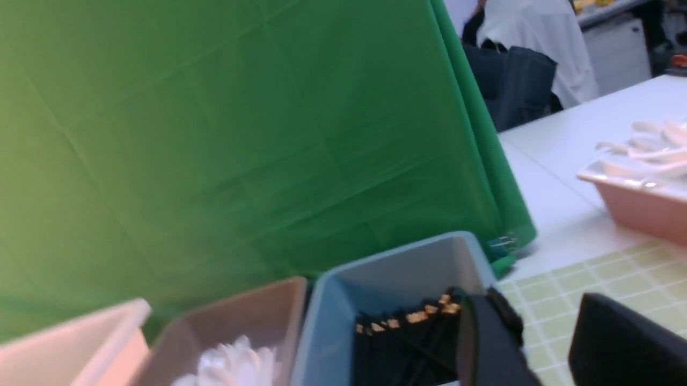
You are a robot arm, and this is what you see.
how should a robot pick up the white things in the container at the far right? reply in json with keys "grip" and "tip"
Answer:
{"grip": "light pinch", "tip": "take one at a time and lift slowly so the others don't tangle or spill"}
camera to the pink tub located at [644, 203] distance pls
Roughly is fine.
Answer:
644 mm
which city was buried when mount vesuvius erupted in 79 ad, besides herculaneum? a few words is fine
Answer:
the roman city of pompeii
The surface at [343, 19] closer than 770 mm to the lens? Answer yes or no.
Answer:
Yes
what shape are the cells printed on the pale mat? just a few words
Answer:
small squares in a grid
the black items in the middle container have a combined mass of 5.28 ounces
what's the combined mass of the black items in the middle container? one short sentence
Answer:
their combined mass is 5.28 ounces.
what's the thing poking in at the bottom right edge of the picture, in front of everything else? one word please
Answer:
gripper
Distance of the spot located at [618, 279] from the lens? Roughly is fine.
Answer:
613 mm
